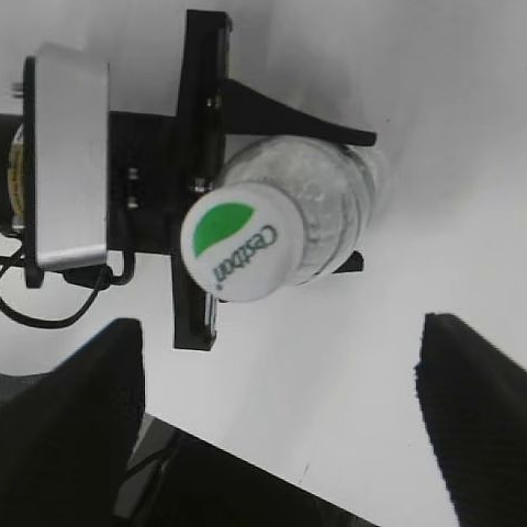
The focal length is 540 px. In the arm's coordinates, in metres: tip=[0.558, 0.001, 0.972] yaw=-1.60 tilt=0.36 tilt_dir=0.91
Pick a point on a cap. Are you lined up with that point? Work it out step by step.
Cap: pixel (234, 240)
Where the gripper would land: (351, 256)
Gap right in the image ≈ -0.018 m
Gap up in the image ≈ 0.022 m
Image right, in the arm's axes = (cos(yaw), sin(yaw)) = (cos(-1.60), sin(-1.60)) = (-0.029, -1.000)
Image up, in the arm's axes = (-sin(yaw), cos(yaw)) = (1.000, -0.029)
Move = gap right * image right + gap up * image up = -0.018 * (-0.029, -1.000) + 0.022 * (1.000, -0.029) = (0.023, 0.017) m
Target = tip + move = (0.558, 0.001) + (0.023, 0.017) = (0.581, 0.018) m
Distance to move = sqrt(0.023^2 + 0.017^2) = 0.029 m
Lined up (within 0.02 m)? 0.029 >= 0.02, so no
